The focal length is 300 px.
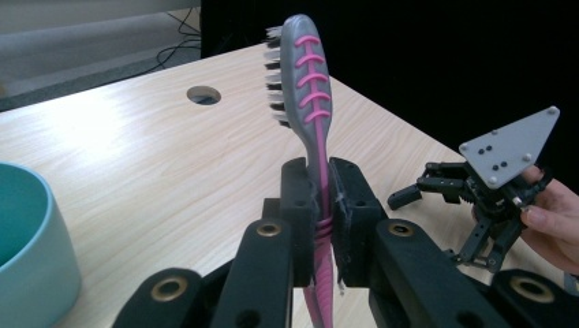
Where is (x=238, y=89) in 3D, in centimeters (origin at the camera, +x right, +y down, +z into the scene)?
(-8.2, -11.9, 47.1)

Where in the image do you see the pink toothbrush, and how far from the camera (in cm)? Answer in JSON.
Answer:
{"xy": [306, 88], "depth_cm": 8.7}

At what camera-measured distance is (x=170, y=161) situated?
0.338 m

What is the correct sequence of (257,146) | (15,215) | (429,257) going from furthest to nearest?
(257,146), (15,215), (429,257)

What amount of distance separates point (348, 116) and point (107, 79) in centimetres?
140.1

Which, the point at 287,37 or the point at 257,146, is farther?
the point at 257,146

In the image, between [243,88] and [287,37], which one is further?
[243,88]

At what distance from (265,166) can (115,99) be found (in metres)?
0.219

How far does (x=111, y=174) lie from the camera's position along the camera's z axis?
1.011 ft

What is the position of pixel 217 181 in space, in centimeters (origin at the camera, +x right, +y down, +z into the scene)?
(-8.1, 1.9, 33.6)

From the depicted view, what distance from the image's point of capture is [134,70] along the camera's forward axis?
1542 millimetres

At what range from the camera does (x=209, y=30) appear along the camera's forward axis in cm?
133.6

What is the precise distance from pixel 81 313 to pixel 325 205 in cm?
23.0

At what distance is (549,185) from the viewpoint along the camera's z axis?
0.916 ft

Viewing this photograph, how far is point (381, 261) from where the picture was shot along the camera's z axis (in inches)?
2.73

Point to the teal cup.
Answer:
(23,239)

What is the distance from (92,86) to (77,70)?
13.5 centimetres

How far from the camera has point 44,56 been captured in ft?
4.411

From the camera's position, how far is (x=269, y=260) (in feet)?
0.202
